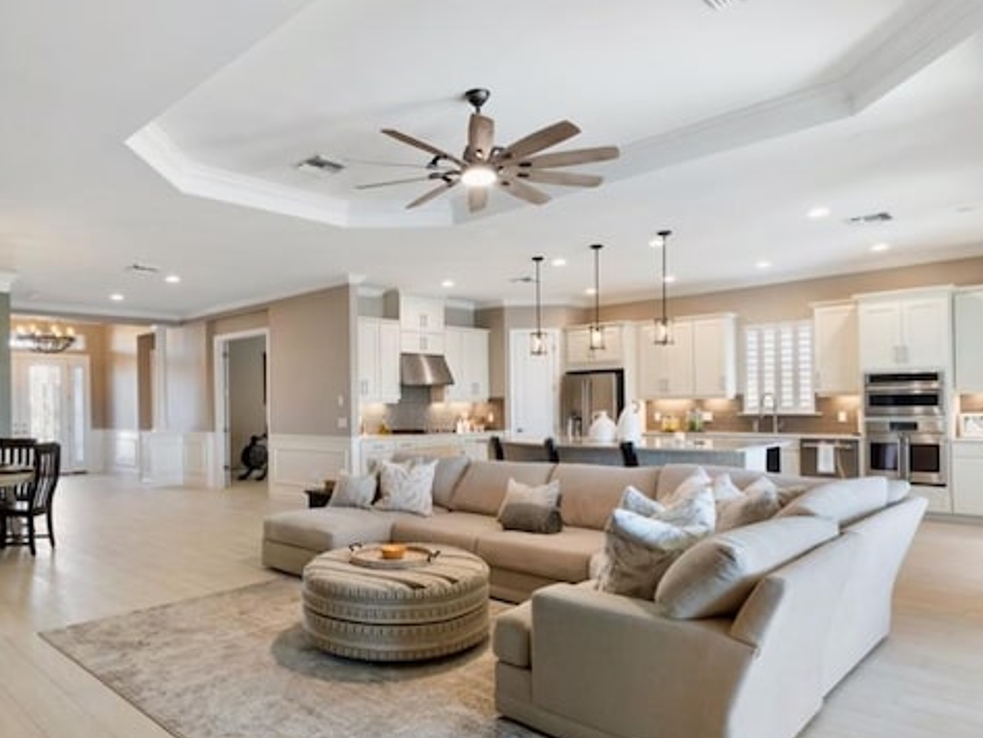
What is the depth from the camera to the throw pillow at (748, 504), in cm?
316.2
